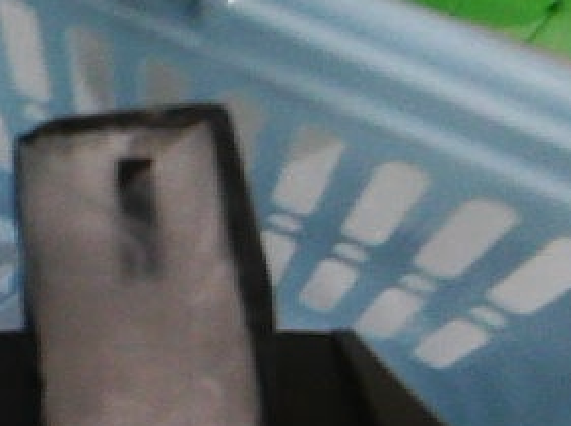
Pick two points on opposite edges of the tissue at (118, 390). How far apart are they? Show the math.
Real size: about 2.1 cm
Edges: (41, 401), (257, 373)
Apparent size = sqrt((257 - 41)^2 + (401 - 373)^2) = 218 px
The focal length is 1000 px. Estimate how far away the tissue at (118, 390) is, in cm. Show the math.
Depth = focal length * real size / apparent size = 1000 * 2.1 / 218 = 9.6 cm
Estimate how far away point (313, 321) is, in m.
0.331
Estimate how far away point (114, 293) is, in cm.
9.9
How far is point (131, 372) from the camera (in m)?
0.096
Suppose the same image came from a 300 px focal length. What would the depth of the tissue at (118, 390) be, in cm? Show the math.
Depth = focal length * real size / apparent size = 300 * 2.1 / 218 = 2.9 cm
